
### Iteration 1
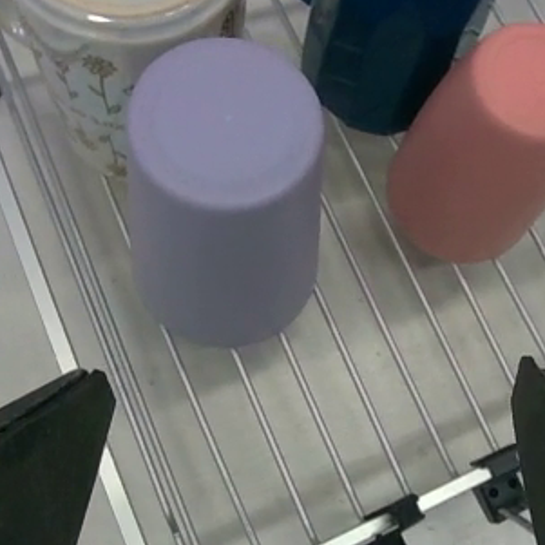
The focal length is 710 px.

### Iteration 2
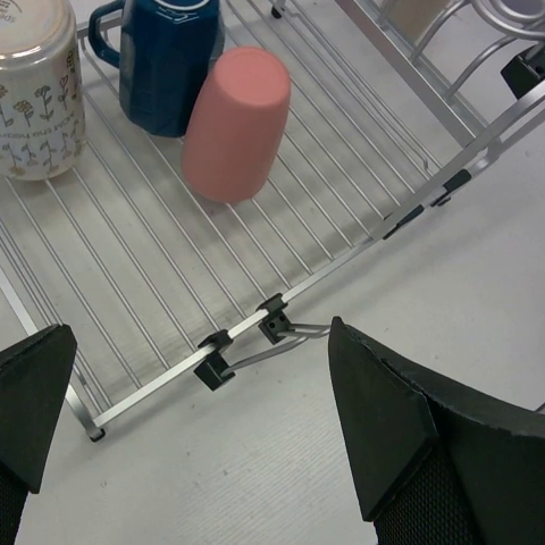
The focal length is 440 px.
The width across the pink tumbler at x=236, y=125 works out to 0.067 meters.
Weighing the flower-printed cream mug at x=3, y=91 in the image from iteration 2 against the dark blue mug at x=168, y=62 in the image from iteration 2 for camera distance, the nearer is the flower-printed cream mug.
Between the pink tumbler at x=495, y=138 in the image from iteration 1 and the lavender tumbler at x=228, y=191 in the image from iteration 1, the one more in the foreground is the lavender tumbler.
